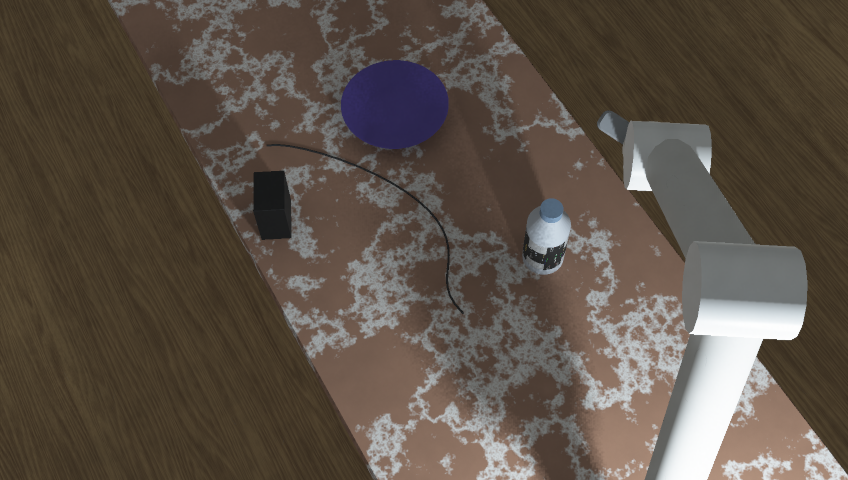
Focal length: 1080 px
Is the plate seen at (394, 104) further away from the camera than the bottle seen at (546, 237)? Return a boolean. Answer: true
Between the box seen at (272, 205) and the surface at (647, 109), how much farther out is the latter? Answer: 1.18m
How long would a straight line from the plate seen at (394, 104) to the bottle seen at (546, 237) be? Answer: 0.36m
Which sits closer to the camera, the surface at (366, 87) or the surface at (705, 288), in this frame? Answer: the surface at (705, 288)
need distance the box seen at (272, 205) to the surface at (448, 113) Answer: 0.33m
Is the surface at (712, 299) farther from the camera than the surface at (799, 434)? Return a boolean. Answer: false
